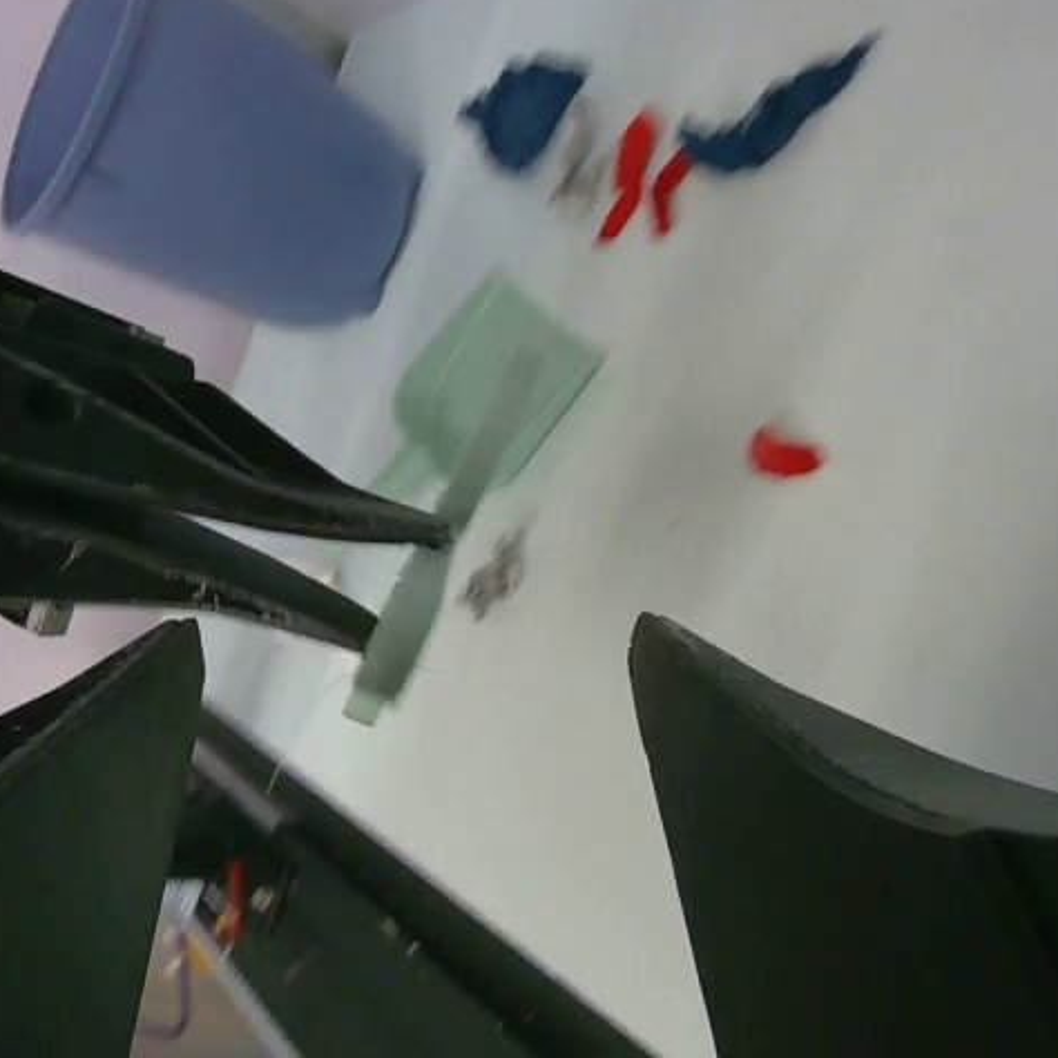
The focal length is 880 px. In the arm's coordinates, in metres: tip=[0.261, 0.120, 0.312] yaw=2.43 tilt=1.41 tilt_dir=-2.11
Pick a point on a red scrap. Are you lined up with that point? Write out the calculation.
Red scrap: at (782, 456)
Where the gripper would land if lowered straight down: (987, 798)
Error right in the image ≈ -0.045 m
Error up in the image ≈ 0.165 m
Image right, in the arm's axes = (cos(yaw), sin(yaw)) = (cos(2.43), sin(2.43)) = (-0.757, 0.653)
Image up, in the arm's axes = (-sin(yaw), cos(yaw)) = (-0.653, -0.757)
Move = error right × image right + error up × image up = -0.045 × (-0.757, 0.653) + 0.165 × (-0.653, -0.757) = (-0.074, -0.154) m
Goal = tip + move = (0.261, 0.120) + (-0.074, -0.154) = (0.187, -0.034) m
Distance to move = √((-0.074)² + (-0.154)²) = 0.171 m
Lined up (within 0.02 m)? 0.171 ≥ 0.02, so no
